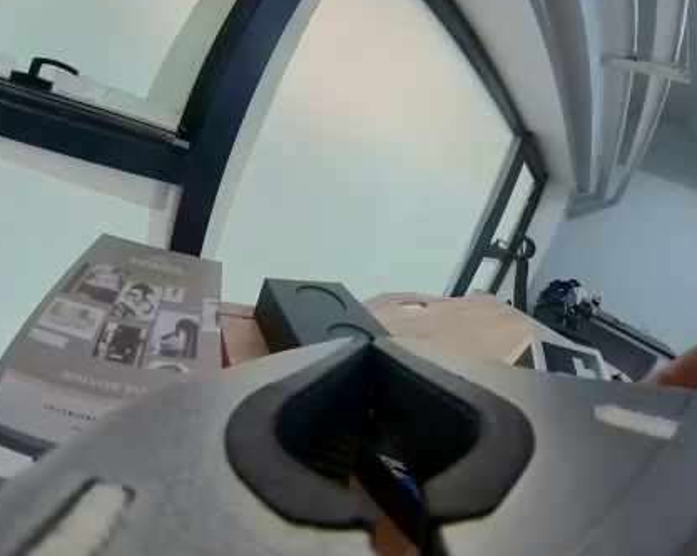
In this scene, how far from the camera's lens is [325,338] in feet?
1.029

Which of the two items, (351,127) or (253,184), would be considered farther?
(351,127)

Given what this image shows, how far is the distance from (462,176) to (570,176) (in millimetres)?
1321

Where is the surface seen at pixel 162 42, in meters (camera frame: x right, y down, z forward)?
(-0.415, -0.468, 0.321)

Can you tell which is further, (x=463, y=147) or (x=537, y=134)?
(x=537, y=134)

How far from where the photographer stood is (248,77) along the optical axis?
1.300 ft

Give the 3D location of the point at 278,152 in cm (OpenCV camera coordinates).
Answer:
(-20.0, -33.8, 62.6)

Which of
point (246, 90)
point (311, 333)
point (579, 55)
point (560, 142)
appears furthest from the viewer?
point (560, 142)

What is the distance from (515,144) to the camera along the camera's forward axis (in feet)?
4.282

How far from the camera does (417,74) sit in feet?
2.274

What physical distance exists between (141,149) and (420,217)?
3.519 feet

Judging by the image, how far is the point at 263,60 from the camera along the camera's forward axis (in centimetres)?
38.8

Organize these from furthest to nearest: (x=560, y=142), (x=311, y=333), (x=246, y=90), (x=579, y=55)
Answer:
(x=560, y=142) > (x=579, y=55) > (x=246, y=90) > (x=311, y=333)

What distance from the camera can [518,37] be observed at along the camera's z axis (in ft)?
1.775

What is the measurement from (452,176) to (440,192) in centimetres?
11.1

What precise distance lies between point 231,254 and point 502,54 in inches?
52.24

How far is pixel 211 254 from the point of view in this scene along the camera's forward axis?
26.94 inches

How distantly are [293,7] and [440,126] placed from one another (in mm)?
766

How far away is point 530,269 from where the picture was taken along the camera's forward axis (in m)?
2.060

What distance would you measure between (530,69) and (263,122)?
1.128m

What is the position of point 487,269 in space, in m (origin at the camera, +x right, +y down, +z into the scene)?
(1.206, -0.035, 2.041)

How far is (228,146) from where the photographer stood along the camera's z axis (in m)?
0.462

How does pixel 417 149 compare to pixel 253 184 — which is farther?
pixel 417 149
